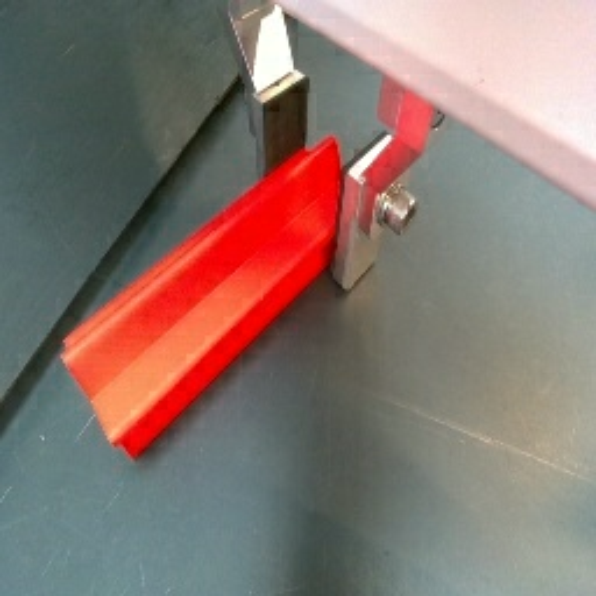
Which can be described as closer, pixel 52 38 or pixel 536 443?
pixel 536 443

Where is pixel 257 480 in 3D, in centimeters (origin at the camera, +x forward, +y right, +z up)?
(11.0, -1.0, -4.1)

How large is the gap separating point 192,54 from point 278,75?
6.9cm

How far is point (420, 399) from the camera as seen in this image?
12.0 cm

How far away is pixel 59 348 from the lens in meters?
0.134

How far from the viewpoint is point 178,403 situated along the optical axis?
11.8 centimetres

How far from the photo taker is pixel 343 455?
11.3 cm

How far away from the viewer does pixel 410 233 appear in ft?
0.506

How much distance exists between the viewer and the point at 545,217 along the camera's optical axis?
0.512ft

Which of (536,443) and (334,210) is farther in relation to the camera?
(334,210)

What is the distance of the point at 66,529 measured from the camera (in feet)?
0.345

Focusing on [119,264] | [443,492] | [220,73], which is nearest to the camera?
[443,492]

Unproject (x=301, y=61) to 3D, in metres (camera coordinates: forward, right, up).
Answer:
(0.224, 0.007, 0.111)

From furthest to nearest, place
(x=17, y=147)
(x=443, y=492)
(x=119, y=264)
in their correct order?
1. (x=119, y=264)
2. (x=17, y=147)
3. (x=443, y=492)

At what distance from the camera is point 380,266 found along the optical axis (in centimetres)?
14.7

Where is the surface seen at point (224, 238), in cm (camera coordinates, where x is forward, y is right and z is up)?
(12.4, -2.2, 1.6)

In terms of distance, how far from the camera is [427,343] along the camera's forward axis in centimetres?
13.0

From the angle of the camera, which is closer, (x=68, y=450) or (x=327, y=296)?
(x=68, y=450)

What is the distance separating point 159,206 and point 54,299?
0.055 metres

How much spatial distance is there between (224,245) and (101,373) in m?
0.049

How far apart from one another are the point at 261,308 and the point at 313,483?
4.8 cm

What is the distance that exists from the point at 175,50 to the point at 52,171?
0.257ft

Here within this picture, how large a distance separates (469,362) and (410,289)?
2.9cm
